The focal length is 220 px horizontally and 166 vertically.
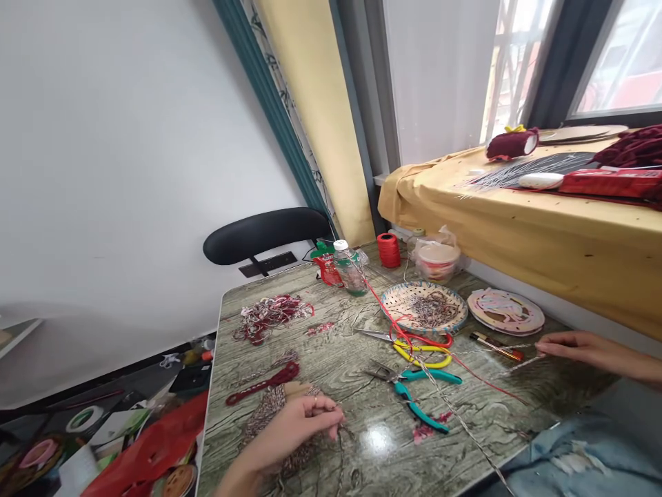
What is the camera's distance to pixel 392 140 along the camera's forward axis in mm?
538

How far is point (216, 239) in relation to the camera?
0.800 meters

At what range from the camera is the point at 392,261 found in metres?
0.645

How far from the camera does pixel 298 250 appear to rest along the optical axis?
1124 mm

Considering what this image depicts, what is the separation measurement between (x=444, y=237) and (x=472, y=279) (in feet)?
0.650

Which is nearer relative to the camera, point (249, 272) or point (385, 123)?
point (385, 123)

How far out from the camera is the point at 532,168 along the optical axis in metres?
0.418

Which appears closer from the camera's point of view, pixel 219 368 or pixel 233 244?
pixel 219 368

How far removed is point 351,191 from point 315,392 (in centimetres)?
64.0

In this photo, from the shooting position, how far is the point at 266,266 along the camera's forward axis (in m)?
1.089

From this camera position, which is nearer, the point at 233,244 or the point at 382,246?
the point at 382,246

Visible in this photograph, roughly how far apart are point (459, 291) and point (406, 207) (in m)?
0.326

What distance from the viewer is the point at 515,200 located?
0.315 m

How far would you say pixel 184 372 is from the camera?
1.156 m

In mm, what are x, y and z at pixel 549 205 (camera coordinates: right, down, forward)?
(312, -82, 280)

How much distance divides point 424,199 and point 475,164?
223mm

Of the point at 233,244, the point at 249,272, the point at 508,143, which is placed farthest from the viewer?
the point at 249,272

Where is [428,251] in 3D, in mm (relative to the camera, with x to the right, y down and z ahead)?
(221, 10, 471)

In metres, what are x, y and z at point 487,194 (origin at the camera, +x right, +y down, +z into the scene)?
(0.277, -0.127, 0.358)

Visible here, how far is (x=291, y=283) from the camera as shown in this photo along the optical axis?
72.8 centimetres

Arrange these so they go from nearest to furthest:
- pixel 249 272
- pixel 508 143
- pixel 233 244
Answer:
pixel 508 143 < pixel 233 244 < pixel 249 272

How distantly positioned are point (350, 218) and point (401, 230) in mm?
226

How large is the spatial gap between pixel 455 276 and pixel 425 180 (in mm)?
344
